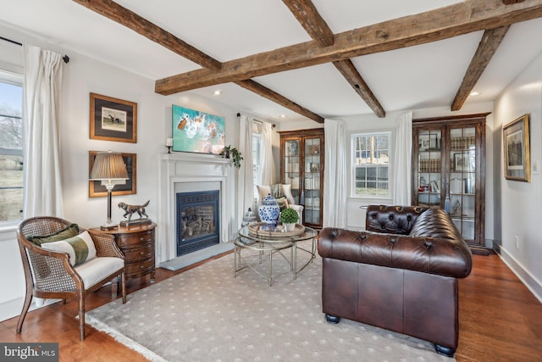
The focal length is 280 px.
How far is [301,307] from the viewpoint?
2600 mm

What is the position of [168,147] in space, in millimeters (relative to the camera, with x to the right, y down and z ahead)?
(-1449, -477, 3893)

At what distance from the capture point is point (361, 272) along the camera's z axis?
212 centimetres

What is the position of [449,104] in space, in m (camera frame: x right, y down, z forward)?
(3.16, -1.35, 4.90)

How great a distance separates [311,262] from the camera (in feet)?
12.8

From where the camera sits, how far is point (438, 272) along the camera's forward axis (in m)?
1.85

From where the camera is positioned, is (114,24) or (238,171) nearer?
(114,24)

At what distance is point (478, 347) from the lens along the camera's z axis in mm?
2033

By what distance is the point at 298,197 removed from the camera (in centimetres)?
646

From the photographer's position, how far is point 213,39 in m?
2.61

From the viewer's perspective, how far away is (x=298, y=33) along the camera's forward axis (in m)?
2.49

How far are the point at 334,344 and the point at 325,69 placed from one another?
9.43ft

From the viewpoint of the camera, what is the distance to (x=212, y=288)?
3010 millimetres

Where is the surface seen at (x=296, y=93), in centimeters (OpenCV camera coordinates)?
(40, -137, 433)

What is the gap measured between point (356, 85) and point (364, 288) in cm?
252

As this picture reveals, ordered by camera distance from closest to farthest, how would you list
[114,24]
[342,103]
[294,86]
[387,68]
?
[114,24]
[387,68]
[294,86]
[342,103]

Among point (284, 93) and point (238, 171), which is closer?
point (284, 93)

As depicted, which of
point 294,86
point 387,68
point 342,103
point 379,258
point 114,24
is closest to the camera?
point 379,258

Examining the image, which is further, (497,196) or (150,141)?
(497,196)

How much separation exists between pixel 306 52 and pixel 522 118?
106 inches

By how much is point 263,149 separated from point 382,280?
4305 millimetres

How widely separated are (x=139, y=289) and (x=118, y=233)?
66cm

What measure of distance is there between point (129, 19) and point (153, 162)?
1923 millimetres
